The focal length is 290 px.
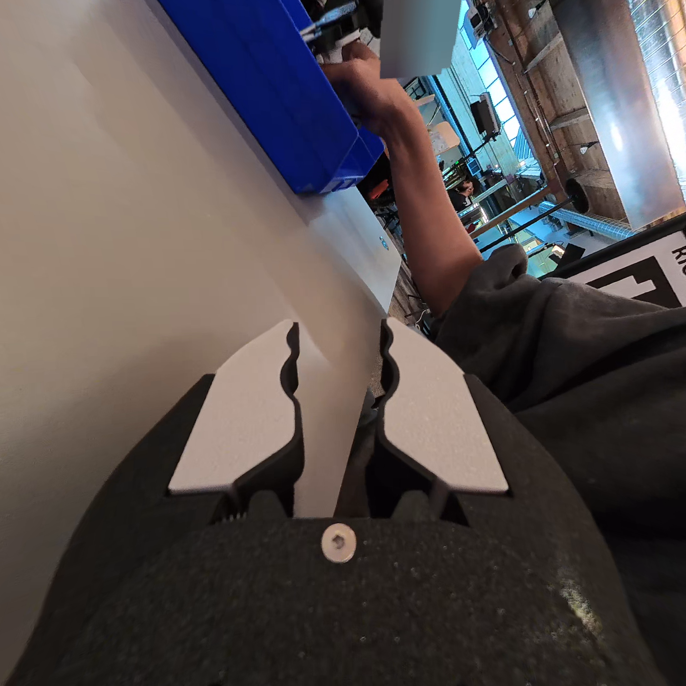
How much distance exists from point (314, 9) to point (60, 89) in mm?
1836

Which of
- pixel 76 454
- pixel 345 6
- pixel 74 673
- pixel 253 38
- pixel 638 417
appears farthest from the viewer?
pixel 345 6

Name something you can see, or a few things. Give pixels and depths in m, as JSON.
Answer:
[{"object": "dark grey sleeve", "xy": [556, 352], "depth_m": 0.299}, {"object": "pale grey tabletop", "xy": [130, 259], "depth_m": 0.155}, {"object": "blue bin", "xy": [271, 93], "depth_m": 0.310}, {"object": "bare forearm", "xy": [419, 208], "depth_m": 0.379}]

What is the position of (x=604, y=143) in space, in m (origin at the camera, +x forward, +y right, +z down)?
(3.219, 2.923, -2.236)

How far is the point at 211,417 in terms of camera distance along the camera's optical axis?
0.077 metres

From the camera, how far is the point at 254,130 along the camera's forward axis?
33.6 cm

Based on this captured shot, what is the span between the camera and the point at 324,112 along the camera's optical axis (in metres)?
0.303

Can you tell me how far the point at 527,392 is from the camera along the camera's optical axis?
1.101 feet

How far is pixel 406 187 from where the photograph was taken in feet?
1.226

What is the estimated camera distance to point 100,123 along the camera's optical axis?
0.178 metres

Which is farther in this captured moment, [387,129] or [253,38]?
[387,129]

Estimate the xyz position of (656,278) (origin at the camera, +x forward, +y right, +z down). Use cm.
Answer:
(51.7, 56.3, -11.6)

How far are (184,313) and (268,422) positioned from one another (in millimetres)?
122

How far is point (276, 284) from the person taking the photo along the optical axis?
24.9 cm

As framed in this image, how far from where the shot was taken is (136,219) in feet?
0.552

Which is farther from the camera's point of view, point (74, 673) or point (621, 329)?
point (621, 329)

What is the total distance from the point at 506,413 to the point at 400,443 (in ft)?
0.105

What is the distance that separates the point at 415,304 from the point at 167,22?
3353mm
